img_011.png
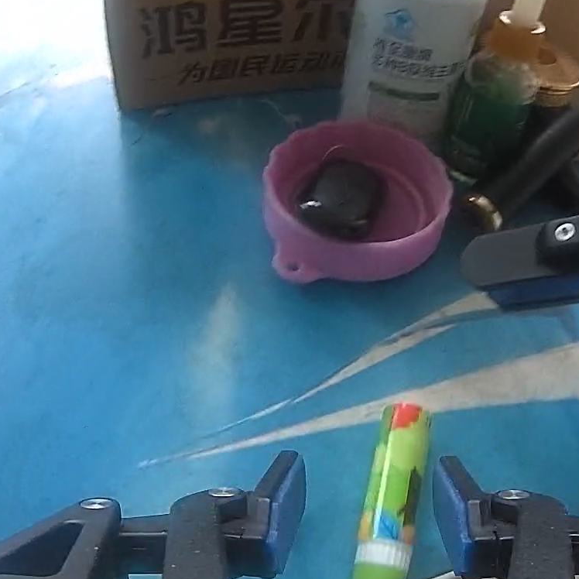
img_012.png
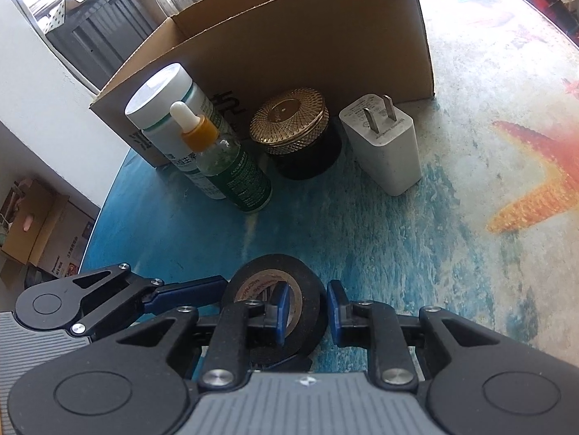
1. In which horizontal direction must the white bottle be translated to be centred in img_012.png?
right
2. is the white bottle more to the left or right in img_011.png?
right
